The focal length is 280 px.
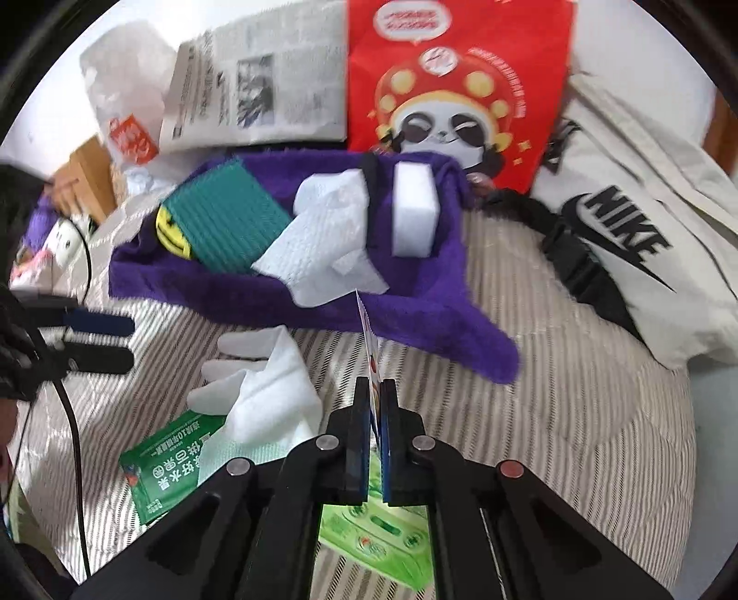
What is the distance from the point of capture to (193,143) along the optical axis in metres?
0.274

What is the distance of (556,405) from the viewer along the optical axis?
16.3cm

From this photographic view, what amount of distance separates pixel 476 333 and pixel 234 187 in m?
0.236

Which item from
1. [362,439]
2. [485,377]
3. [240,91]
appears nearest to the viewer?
[362,439]

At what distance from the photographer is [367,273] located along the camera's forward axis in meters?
0.182

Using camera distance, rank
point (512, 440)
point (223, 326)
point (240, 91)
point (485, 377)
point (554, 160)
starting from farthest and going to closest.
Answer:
point (240, 91) > point (554, 160) > point (223, 326) > point (485, 377) > point (512, 440)

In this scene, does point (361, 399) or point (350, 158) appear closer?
point (361, 399)

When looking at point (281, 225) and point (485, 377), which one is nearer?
point (485, 377)

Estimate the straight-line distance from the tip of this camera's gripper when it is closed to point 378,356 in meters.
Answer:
0.057

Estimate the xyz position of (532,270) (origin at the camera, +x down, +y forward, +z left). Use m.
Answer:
(-0.041, 0.238, -0.151)

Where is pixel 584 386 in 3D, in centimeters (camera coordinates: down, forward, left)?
(5.6, 17.0, -16.2)

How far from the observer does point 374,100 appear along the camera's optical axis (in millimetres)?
249

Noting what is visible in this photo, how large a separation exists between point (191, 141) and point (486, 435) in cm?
45.6

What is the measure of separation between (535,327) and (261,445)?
210 millimetres

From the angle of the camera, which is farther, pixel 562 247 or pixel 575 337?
pixel 562 247

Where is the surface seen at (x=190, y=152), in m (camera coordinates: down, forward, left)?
(-0.250, 0.317, 0.284)

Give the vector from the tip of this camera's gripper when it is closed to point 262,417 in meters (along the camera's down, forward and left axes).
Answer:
(0.016, 0.001, 0.058)

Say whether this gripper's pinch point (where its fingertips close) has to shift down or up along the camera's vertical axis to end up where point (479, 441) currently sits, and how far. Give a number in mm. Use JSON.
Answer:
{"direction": "down", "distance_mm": 41}

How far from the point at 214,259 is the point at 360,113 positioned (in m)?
0.227

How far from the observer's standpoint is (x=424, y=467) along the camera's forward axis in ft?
0.238

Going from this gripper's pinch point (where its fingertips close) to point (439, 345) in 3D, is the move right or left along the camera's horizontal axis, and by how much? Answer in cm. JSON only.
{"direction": "right", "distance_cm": 4.1}

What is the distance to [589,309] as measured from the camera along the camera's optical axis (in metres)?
0.214

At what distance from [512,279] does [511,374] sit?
3.88 inches

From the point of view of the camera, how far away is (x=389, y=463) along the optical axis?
74 millimetres

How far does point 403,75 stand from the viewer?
0.217m

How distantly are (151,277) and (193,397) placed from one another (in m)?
0.118

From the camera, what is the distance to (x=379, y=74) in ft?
0.731
